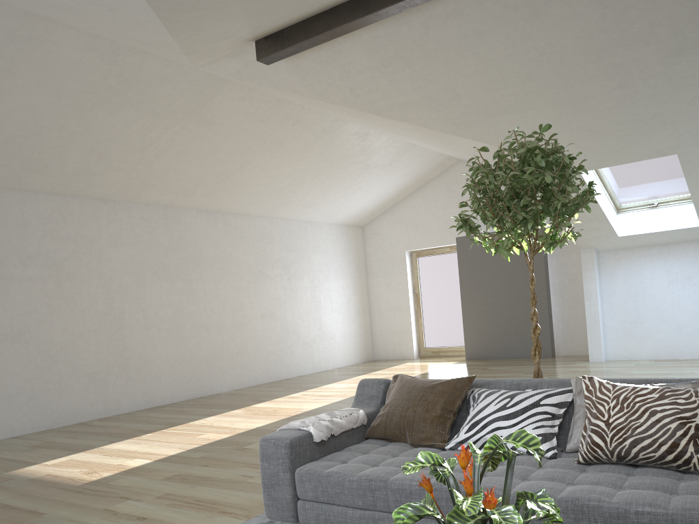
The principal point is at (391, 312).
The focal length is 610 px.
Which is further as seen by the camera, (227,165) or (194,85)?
(227,165)

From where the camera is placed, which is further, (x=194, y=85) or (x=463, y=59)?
(x=194, y=85)

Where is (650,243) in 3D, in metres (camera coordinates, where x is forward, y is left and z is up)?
(8.67, -3.70, 0.99)

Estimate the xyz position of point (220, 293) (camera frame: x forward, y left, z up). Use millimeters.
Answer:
(9273, 2622, 284)

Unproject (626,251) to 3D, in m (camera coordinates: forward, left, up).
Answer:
(8.92, -3.47, 0.90)

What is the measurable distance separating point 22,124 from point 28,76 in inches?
27.4

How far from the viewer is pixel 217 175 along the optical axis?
8.32 metres

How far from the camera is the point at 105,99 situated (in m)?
6.11

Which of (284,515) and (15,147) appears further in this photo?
(15,147)

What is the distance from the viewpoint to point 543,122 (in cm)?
634

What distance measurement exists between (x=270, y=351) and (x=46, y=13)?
6.17m

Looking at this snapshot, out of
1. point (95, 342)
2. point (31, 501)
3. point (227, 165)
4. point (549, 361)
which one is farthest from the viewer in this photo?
point (549, 361)

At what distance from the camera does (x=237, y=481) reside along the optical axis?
13.5 ft

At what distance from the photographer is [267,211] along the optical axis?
10.0 meters

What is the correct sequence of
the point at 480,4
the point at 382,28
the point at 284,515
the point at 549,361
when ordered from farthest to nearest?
the point at 549,361
the point at 382,28
the point at 480,4
the point at 284,515

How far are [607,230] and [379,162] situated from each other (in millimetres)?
3795

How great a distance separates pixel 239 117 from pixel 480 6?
345 cm

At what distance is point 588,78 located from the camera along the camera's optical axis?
5.63m

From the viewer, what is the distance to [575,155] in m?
6.83

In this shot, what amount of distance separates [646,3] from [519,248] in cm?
279

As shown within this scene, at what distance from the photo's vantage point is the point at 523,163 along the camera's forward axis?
3156mm

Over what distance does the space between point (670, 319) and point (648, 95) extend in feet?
12.9

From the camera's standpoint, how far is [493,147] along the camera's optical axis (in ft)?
23.3
